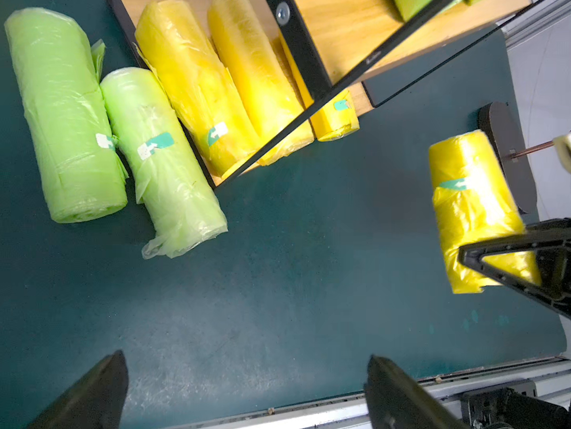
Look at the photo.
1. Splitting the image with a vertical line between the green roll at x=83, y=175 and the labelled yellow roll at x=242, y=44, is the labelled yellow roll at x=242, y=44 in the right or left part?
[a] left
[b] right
[b]
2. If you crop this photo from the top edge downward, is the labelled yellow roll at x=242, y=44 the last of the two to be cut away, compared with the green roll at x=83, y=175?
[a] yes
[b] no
[b]
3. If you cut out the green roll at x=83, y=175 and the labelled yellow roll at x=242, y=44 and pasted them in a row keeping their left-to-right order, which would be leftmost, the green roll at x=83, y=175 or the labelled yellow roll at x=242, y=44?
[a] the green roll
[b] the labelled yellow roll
[a]
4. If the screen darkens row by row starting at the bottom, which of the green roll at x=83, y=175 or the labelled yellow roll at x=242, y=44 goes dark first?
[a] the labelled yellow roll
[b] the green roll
[b]
